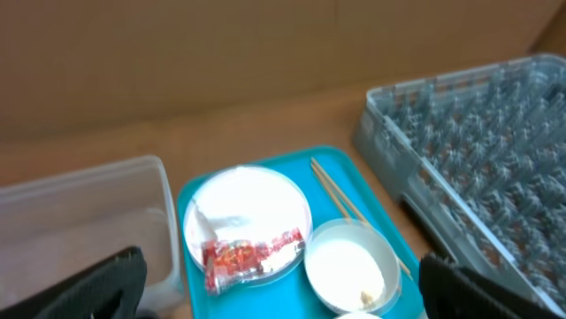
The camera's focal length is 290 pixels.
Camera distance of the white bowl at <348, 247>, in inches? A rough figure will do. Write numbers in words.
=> sixteen inches
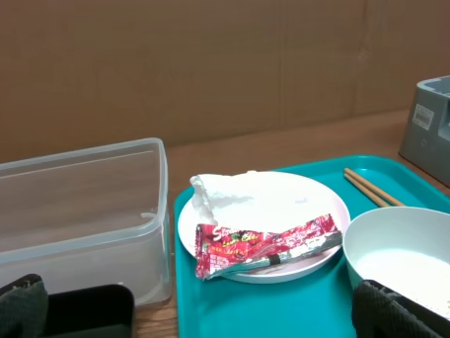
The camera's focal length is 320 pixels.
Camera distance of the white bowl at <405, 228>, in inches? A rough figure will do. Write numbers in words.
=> eleven inches
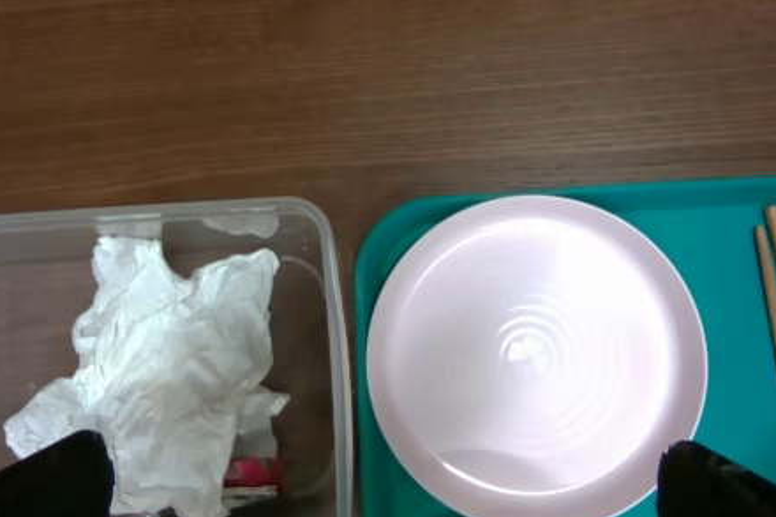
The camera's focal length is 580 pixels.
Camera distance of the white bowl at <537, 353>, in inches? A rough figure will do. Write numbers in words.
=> thirteen inches
